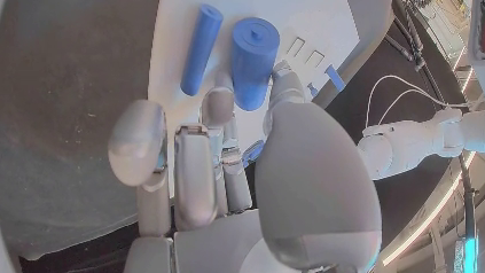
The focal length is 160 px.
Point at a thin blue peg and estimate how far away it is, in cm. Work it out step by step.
Pixel: (201, 49)
Edge pixels: (189, 95), (213, 7)
Apparent size = √((213 - 189)² + (95 - 7)²) = 91 px
Real size ≈ 5.0 cm
Depth = focal length · real size / apparent size = 160 · 5.0 / 91 = 8.8 cm
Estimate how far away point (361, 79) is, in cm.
63.5
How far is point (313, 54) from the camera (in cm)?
17.0
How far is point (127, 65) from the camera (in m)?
0.078
